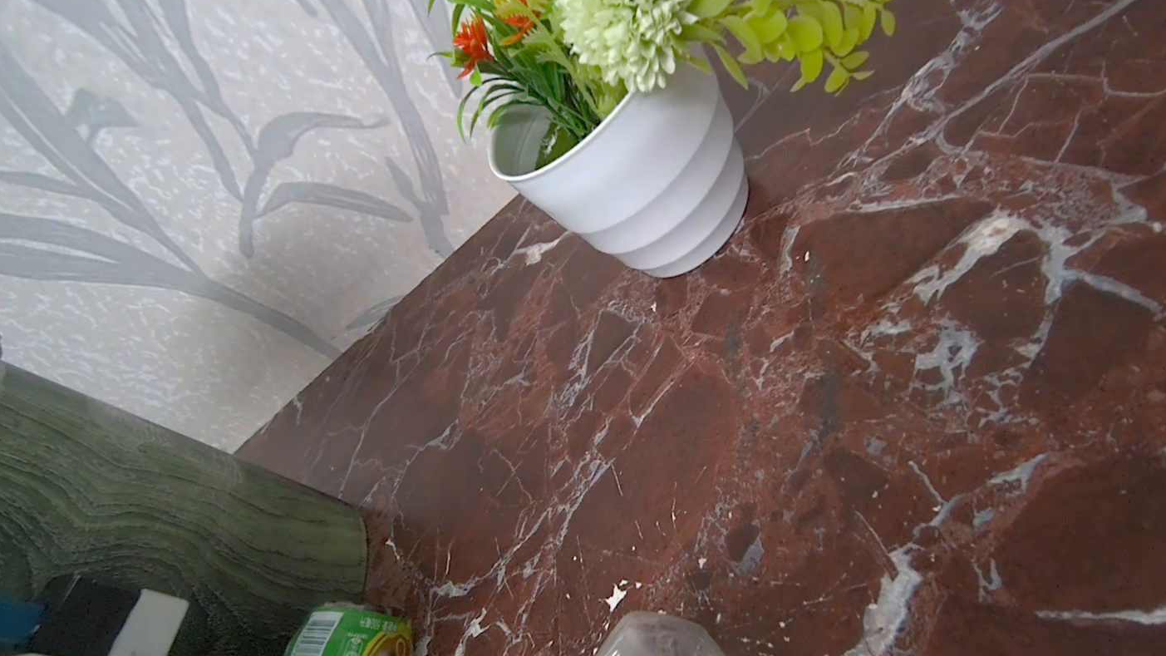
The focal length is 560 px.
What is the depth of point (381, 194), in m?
0.555
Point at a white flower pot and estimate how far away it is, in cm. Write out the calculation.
Pixel: (646, 188)
Edge pixels: (537, 205), (741, 155)
Size in pixels = sqrt((741 - 537)^2 + (205 - 155)^2) = 210 px
Actual size: about 11.7 cm
Depth = focal length * actual size / size in pixels = 560 * 11.7 / 210 = 31.2 cm
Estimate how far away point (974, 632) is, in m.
0.191
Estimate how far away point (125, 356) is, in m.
0.628
